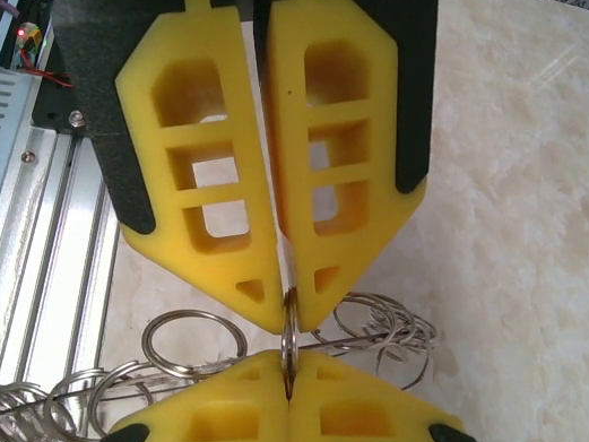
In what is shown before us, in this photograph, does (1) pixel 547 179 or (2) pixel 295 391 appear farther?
(1) pixel 547 179

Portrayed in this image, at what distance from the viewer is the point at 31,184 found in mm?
339

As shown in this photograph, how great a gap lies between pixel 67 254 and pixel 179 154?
0.982 feet

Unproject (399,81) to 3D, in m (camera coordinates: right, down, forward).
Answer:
(0.017, -0.022, 0.070)

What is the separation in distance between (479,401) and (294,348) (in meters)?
0.360

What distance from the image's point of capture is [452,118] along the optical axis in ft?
1.634

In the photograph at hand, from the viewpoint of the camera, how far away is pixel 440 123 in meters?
0.489

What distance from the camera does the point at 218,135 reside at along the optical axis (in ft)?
0.229

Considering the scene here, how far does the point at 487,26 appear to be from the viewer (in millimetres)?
580

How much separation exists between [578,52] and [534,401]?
49.2cm

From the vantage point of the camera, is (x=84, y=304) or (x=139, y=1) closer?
(x=139, y=1)

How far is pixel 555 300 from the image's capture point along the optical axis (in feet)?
1.464

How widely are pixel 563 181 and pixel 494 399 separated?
0.273m

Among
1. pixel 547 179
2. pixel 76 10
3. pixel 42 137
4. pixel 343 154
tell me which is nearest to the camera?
pixel 76 10

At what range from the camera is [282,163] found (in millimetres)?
74

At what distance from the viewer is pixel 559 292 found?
17.77 inches

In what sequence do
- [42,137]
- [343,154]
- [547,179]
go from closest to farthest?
[343,154] < [42,137] < [547,179]

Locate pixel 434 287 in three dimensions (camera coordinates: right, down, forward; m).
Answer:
(0.128, 0.061, 0.411)

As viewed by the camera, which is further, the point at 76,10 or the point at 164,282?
the point at 164,282

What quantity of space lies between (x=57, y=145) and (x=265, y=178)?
343mm

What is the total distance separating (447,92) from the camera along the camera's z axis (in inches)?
20.11

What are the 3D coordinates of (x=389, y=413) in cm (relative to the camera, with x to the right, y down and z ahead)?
(1.4, 2.9, 6.8)

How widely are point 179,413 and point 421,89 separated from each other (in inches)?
2.49
